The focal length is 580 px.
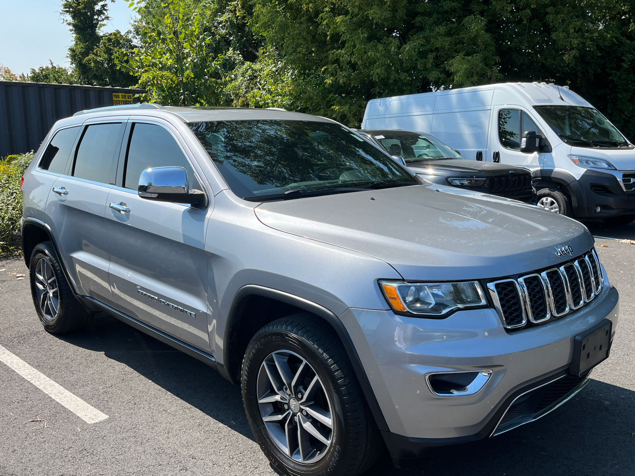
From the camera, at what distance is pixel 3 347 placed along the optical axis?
4.70m

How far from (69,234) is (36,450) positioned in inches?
66.6

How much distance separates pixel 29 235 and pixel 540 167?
7.67 meters

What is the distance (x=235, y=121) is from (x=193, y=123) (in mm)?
299

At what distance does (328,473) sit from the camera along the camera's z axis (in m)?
2.57

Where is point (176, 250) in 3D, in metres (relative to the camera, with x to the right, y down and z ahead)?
(-0.79, 0.07, 3.23)

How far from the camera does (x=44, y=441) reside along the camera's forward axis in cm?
324

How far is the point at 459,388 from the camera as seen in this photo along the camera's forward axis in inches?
90.4

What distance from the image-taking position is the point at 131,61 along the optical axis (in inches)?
430

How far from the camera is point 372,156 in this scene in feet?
13.4

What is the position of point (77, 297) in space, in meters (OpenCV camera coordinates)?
(-1.83, 0.45, 4.41)

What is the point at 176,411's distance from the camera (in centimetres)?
357

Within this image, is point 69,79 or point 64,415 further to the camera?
point 69,79

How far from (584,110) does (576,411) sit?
7979 millimetres

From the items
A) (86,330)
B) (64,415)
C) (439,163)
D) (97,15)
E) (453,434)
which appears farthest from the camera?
(97,15)

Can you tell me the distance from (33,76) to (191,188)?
5611cm

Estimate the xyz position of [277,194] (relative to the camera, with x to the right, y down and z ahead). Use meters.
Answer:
(-0.22, -0.24, 3.15)

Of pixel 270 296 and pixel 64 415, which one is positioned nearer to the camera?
pixel 270 296

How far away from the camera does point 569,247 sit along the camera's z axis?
276 centimetres

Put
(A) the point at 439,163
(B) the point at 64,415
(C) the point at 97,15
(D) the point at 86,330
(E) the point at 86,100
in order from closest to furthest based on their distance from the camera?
(B) the point at 64,415
(D) the point at 86,330
(A) the point at 439,163
(E) the point at 86,100
(C) the point at 97,15

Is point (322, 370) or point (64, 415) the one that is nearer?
point (322, 370)

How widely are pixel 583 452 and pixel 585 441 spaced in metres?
0.12

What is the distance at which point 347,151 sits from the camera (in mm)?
3941
